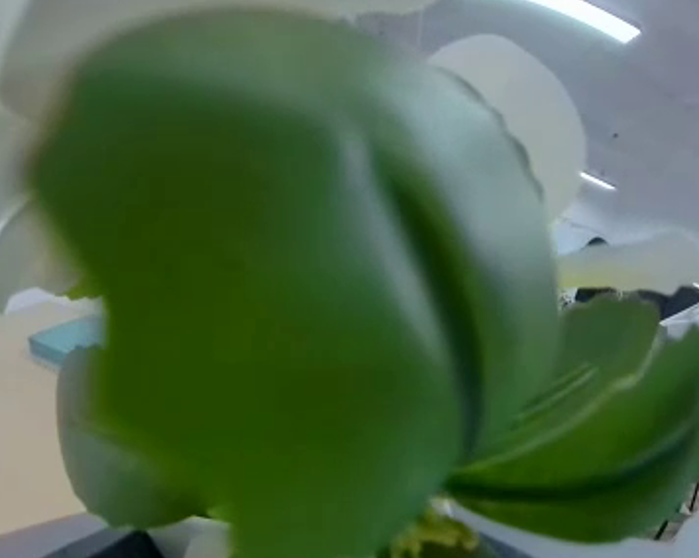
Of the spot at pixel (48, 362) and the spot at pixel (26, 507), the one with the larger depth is the spot at pixel (48, 362).
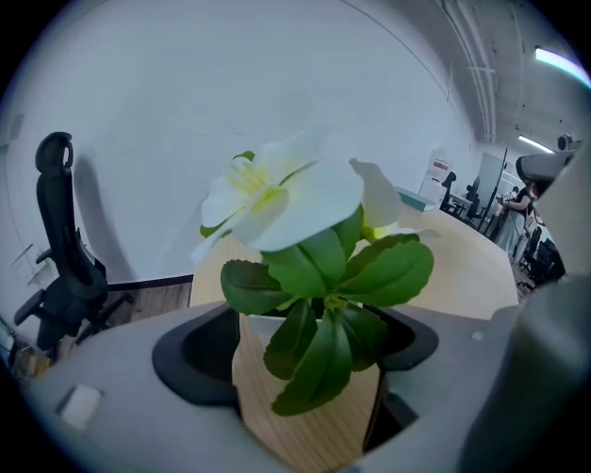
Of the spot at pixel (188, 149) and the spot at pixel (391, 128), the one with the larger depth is the spot at pixel (391, 128).
